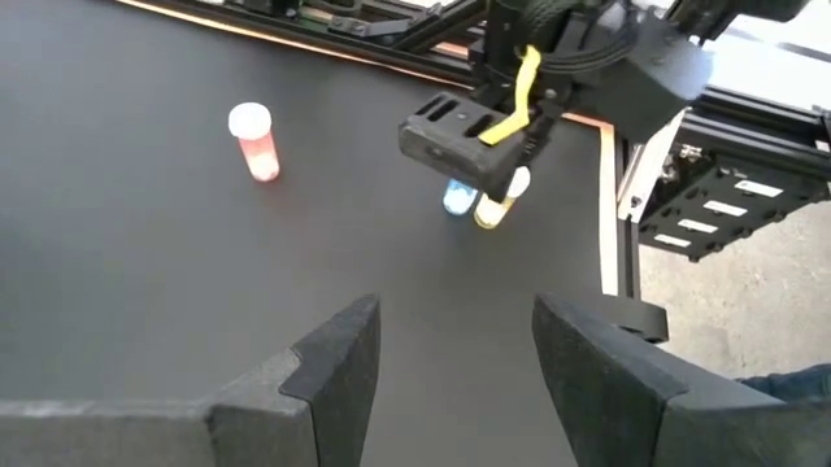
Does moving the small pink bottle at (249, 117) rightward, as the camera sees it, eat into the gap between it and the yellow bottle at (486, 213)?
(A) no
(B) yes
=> B
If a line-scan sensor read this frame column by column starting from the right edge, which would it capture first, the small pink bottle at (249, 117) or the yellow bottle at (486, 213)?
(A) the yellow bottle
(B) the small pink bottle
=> A
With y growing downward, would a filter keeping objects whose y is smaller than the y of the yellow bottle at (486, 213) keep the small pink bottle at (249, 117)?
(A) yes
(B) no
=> A
